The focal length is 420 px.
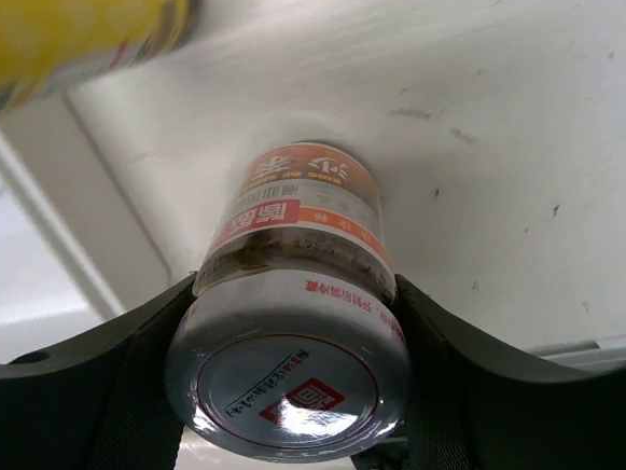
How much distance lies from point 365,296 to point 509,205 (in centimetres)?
11.1

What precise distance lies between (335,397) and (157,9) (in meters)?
0.114

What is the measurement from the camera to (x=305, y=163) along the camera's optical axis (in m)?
0.145

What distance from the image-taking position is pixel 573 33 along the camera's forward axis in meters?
0.142

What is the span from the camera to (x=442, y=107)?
0.160 m

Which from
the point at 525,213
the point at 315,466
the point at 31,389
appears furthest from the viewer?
the point at 315,466

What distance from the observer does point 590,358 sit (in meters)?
0.223

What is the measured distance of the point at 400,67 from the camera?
0.503 ft

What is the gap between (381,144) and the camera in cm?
17.0

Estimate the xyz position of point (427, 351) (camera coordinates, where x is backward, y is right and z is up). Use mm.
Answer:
(-94, 26, -26)

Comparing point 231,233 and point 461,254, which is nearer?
point 231,233

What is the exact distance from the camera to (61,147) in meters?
0.161

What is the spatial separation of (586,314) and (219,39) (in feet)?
0.687

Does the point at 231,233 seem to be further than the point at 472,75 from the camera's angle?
No

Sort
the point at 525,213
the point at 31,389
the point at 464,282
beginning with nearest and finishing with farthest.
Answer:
the point at 31,389 → the point at 525,213 → the point at 464,282

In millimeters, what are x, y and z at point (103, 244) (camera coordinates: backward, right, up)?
(-171, -85, -4)

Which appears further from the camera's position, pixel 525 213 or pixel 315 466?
pixel 315 466

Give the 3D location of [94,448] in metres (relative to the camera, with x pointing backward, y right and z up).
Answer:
(-0.073, -0.038, -0.037)

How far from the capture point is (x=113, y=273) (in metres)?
0.172

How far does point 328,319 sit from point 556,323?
0.571ft

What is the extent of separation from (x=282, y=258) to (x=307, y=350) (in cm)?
2.3

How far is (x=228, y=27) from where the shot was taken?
0.152 meters
